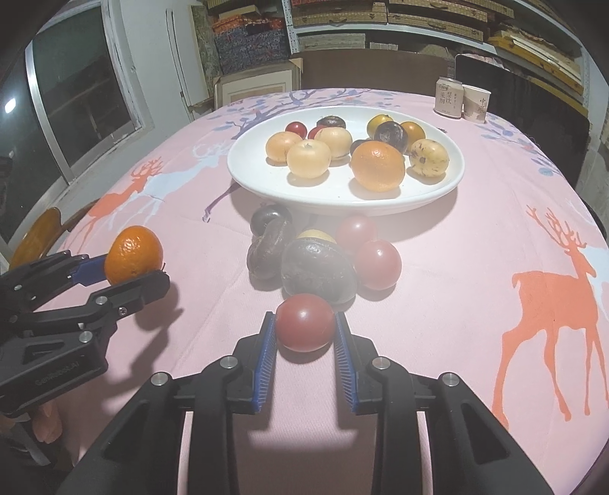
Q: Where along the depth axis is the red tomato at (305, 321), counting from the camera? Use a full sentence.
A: The distance between the lens and the red tomato at (305, 321) is 4.3 inches.
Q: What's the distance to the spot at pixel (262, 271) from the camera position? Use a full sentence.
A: From the viewpoint of this photo, the spot at pixel (262, 271) is 5.7 inches away.
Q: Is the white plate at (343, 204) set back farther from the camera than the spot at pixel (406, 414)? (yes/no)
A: yes
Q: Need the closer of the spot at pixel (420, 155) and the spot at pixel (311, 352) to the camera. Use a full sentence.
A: Between the spot at pixel (420, 155) and the spot at pixel (311, 352), the one closer to the camera is the spot at pixel (311, 352).
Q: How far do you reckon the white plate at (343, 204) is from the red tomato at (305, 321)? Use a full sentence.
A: From the white plate at (343, 204) to the red tomato at (305, 321) it is 3.1 inches.
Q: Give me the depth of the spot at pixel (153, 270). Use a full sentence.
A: The spot at pixel (153, 270) has a depth from the camera of 4.7 inches.
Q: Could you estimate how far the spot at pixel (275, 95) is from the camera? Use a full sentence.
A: The distance from the camera to the spot at pixel (275, 95) is 22.1 inches.
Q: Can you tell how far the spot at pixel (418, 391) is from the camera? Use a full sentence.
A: The camera is separated from the spot at pixel (418, 391) by 2.6 inches.
